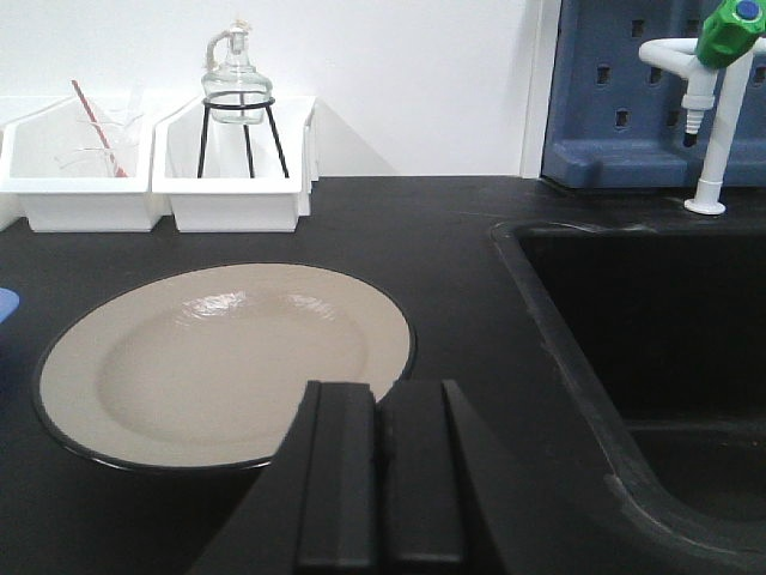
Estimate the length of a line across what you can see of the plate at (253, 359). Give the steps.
Real size ≈ 21.3 cm
Edges: (40, 397), (408, 333)
Size in pixels = √((408 − 40)² + (397 − 333)²) = 374 px
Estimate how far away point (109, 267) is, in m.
0.586
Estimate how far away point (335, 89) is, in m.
0.805
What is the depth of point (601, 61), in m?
0.768
